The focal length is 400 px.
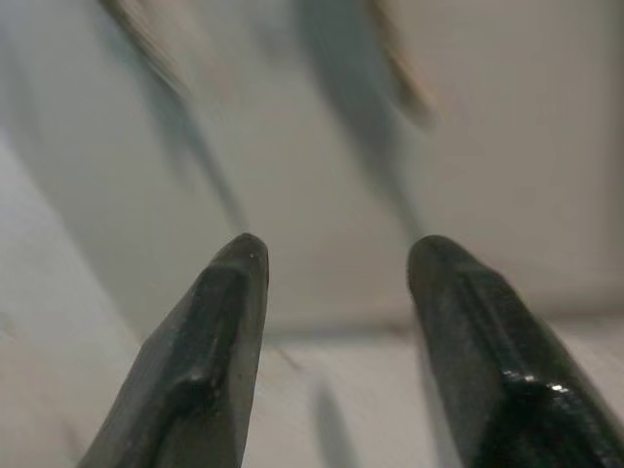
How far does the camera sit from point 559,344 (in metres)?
0.062

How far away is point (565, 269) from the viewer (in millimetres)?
93

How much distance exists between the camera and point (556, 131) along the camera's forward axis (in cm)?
8.2

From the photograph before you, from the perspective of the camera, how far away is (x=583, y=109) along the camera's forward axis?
0.078 m

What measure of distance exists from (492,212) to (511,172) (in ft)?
0.035

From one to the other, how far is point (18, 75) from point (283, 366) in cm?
16.4

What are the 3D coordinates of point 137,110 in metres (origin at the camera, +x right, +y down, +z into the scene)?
(-0.062, -0.042, 0.139)

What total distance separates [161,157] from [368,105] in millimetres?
84

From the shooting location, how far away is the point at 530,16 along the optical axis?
0.247 ft

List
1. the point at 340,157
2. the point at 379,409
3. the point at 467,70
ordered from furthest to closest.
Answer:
the point at 379,409 → the point at 340,157 → the point at 467,70

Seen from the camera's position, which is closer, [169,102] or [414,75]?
[414,75]

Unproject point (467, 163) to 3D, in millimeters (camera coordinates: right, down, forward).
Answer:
(36, -16, 93)

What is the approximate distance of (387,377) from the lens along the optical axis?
140mm

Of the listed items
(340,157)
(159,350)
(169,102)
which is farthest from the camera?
(169,102)

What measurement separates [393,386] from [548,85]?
0.107 m

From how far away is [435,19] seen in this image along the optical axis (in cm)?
8.2

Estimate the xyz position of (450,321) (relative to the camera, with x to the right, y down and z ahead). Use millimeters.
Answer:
(26, 17, 74)

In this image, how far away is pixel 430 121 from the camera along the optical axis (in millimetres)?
93

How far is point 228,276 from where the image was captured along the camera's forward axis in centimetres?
7.5

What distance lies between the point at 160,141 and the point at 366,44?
84 mm

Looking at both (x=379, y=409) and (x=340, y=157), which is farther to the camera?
(x=379, y=409)

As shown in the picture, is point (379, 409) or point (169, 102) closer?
point (169, 102)

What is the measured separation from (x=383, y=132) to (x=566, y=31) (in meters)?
0.042
